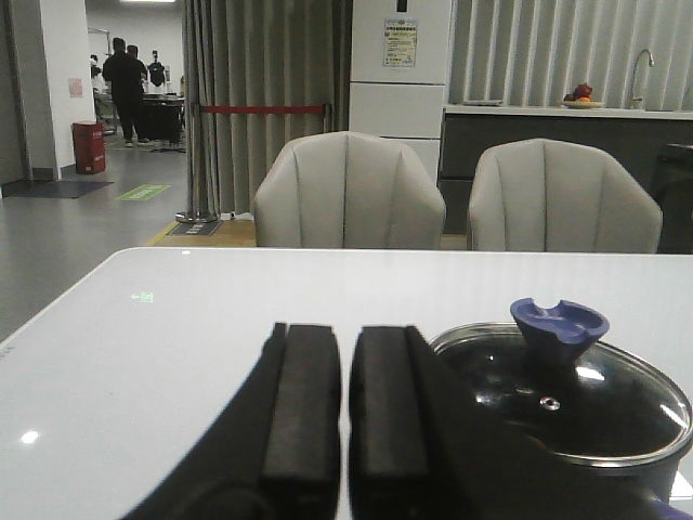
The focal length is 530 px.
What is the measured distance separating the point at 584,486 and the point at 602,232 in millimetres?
1429

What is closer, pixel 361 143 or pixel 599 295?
pixel 599 295

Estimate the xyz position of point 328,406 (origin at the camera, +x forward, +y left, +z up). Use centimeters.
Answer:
(8.6, 0.3, -2.8)

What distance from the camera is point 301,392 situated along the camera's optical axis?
0.287ft

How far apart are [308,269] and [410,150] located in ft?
2.232

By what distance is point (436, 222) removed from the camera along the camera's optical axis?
4.273 ft

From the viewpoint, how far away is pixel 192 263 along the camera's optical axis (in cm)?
84.3

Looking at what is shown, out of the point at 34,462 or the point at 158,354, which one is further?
the point at 158,354

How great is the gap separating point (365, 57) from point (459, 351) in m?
2.831

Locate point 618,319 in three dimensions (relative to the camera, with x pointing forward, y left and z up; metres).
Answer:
(0.685, -0.347, -0.106)

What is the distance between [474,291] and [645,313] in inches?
8.63

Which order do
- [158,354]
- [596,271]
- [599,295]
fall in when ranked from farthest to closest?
[596,271] > [599,295] > [158,354]

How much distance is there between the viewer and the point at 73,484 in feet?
1.242

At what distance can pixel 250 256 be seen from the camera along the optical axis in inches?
34.95

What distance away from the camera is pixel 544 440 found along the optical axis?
0.965 ft

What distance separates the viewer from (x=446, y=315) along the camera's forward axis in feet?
2.234

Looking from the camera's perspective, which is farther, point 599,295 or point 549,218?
point 549,218

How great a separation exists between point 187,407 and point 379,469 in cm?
43.5

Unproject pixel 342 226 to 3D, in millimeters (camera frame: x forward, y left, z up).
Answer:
(1406, 13, 24)

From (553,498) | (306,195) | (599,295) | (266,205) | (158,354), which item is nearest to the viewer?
(553,498)

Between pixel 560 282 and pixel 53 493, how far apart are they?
2.278 feet

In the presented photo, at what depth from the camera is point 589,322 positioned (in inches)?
13.75

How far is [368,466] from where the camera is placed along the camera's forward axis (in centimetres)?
7.7
